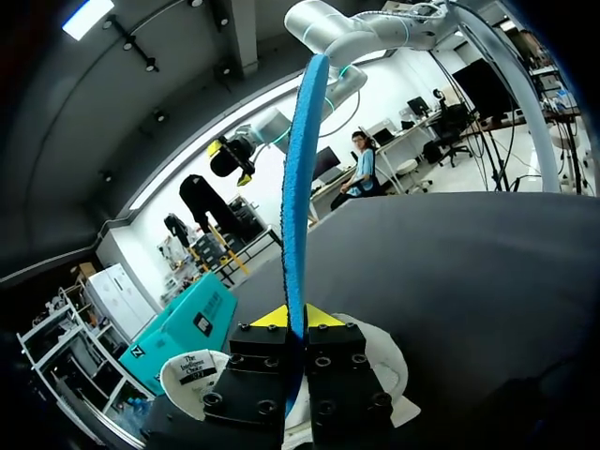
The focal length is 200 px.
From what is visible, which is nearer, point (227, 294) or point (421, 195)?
point (421, 195)

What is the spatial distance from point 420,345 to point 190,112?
366.5 centimetres

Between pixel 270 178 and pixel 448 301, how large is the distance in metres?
3.14

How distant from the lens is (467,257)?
0.653 feet

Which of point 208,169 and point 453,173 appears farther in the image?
point 208,169

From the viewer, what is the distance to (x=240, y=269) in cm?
328.5

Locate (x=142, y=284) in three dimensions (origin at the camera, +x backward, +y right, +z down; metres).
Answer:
(-2.533, -2.667, 0.936)

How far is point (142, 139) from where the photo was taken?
233.8 centimetres

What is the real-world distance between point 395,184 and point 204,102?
346.1cm

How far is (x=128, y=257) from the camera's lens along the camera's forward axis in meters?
2.55

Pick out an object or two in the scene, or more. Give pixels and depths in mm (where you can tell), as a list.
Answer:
- insole [300,179]: 71 mm
- shoe [379,361]

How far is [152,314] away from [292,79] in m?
4.58

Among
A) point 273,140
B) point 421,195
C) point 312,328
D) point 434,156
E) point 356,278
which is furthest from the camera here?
point 434,156

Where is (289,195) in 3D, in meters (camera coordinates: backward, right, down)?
(-0.073, -0.003, -0.013)

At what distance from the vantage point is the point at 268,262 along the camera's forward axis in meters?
0.92

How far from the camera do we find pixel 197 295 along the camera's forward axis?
1.625ft

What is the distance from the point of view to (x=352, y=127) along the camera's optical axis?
316.1cm

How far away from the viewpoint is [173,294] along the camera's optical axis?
2840mm
